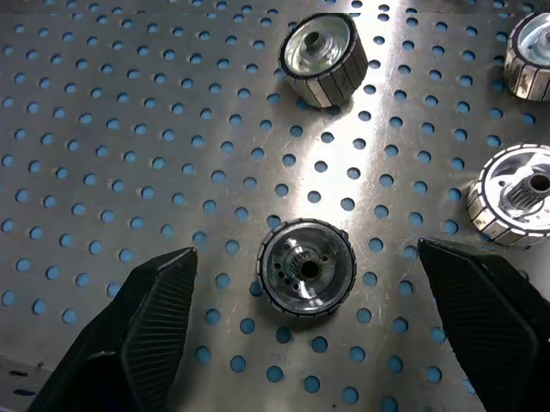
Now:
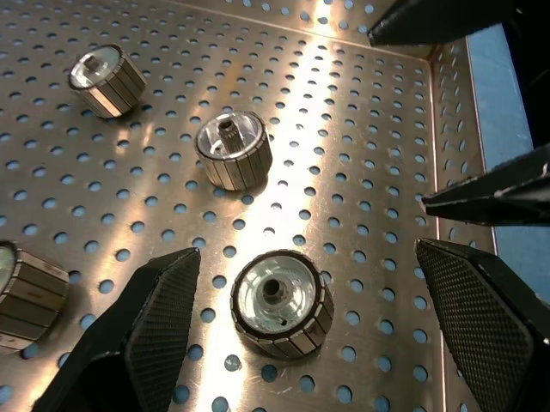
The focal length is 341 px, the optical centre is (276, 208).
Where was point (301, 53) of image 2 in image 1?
out of view
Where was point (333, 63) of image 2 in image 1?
out of view
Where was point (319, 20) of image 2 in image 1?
out of view
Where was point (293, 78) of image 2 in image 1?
out of view
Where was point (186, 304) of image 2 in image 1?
on the gripper
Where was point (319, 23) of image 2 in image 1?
out of view
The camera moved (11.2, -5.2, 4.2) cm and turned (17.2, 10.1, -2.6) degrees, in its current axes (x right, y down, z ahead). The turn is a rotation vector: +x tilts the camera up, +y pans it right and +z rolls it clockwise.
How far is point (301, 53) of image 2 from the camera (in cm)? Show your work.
Match in image 1: out of view, so can't triangulate
Depth ≈ 26.2 cm
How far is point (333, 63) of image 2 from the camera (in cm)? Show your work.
Match in image 1: out of view, so can't triangulate
Depth ≈ 25.7 cm
